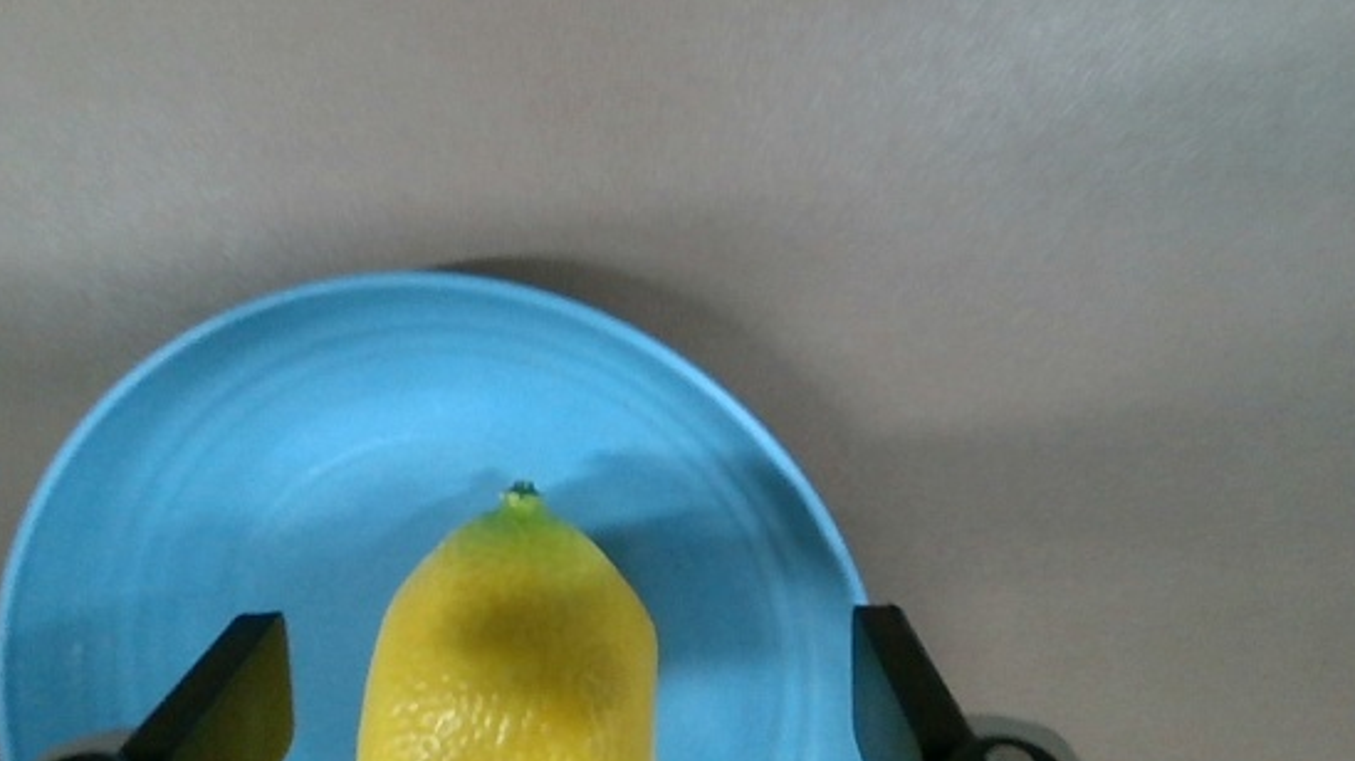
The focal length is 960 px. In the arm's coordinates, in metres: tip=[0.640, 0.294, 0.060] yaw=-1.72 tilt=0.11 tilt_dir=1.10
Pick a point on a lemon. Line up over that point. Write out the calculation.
Lemon: at (508, 712)
Spot straight below the gripper: (594, 562)
Error right in the picture ≈ -0.013 m
Error up in the picture ≈ -0.019 m
Picture right, in the arm's axes = (cos(yaw), sin(yaw)) = (cos(-1.72), sin(-1.72)) = (-0.149, -0.989)
Picture up, in the arm's axes = (-sin(yaw), cos(yaw)) = (0.989, -0.149)
Move = error right * picture right + error up * picture up = -0.013 * (-0.149, -0.989) + (-0.019) * (0.989, -0.149) = (-0.017, 0.016) m
Goal = tip + move = (0.640, 0.294) + (-0.017, 0.016) = (0.623, 0.310) m
Length of the move = sqrt((-0.017)^2 + 0.016^2) = 0.023 m
Lined up to begin with (within 0.02 m)? 0.023 >= 0.02, so no
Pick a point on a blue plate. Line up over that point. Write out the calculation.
Blue plate: at (302, 443)
Spot straight below the gripper: (594, 562)
Error right in the picture ≈ -0.072 m
Error up in the picture ≈ 0.015 m
Picture right, in the arm's axes = (cos(yaw), sin(yaw)) = (cos(-1.72), sin(-1.72)) = (-0.149, -0.989)
Picture up, in the arm's axes = (-sin(yaw), cos(yaw)) = (0.989, -0.149)
Move = error right * picture right + error up * picture up = -0.072 * (-0.149, -0.989) + 0.015 * (0.989, -0.149) = (0.026, 0.069) m
Goal = tip + move = (0.640, 0.294) + (0.026, 0.069) = (0.666, 0.363) m
Length of the move = sqrt(0.026^2 + 0.069^2) = 0.074 m
Lined up to begin with (within 0.02 m)? 0.074 >= 0.02, so no
